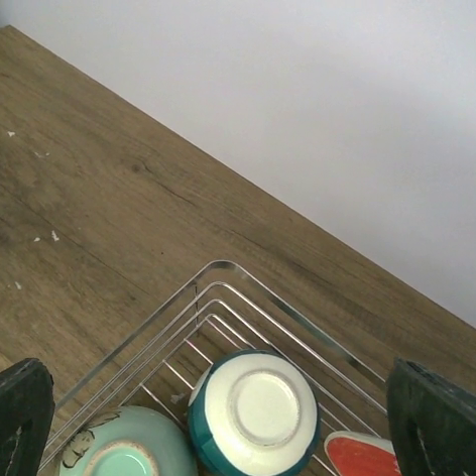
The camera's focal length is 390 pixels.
1. Looking at the gripper, is the pale green ceramic bowl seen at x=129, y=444 off to its left or its right?
Left.
2. For the hand to aim right at the pale green ceramic bowl, up or down according to its camera?
Down.
3. Still short of the pale green ceramic bowl after the jaws advance 0.2 metres straight ahead? Answer yes or no.
No.
4. How far ahead along the tool axis is the dish rack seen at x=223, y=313 from the TCP?
0.295 metres.
